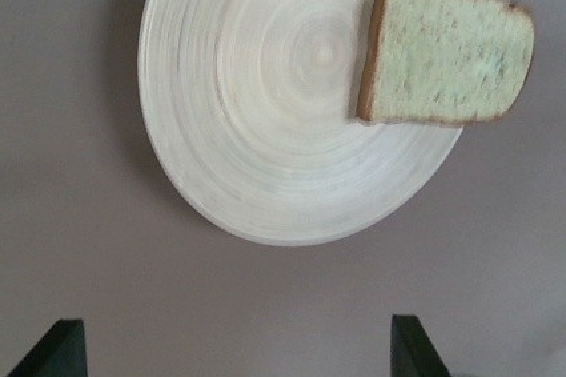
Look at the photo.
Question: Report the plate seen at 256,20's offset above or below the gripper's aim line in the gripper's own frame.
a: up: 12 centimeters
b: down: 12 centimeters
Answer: a: up: 12 centimeters

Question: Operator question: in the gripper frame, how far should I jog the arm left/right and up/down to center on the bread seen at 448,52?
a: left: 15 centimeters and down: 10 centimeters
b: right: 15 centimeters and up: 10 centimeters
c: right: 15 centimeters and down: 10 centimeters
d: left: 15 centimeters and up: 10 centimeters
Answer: b: right: 15 centimeters and up: 10 centimeters

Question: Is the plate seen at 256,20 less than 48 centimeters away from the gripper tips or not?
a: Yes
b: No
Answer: a: Yes

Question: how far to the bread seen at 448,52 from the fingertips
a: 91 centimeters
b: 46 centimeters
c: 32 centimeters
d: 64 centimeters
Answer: c: 32 centimeters

